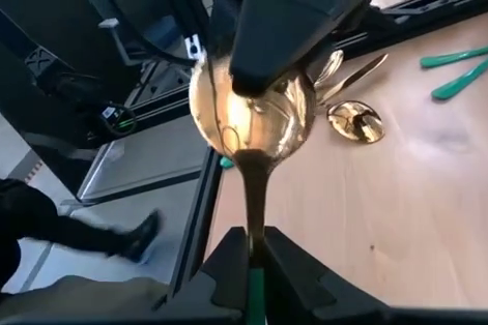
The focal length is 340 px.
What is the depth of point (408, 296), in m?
0.21
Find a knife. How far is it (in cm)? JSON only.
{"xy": [379, 60], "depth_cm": 39.7}
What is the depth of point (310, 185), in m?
0.32
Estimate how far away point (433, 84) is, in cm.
33.8
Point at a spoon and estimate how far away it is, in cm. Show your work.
Location: (353, 118)
Opposite edges: (344, 134), (371, 107)
Size in the image = sqrt((371 - 344)^2 + (134 - 107)^2) = 38 px
Actual size ≈ 4.0 cm
Depth = focal length * actual size / size in the image = 340 * 4.0 / 38 = 35.8 cm
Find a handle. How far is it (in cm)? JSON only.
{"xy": [446, 91], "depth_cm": 32.0}
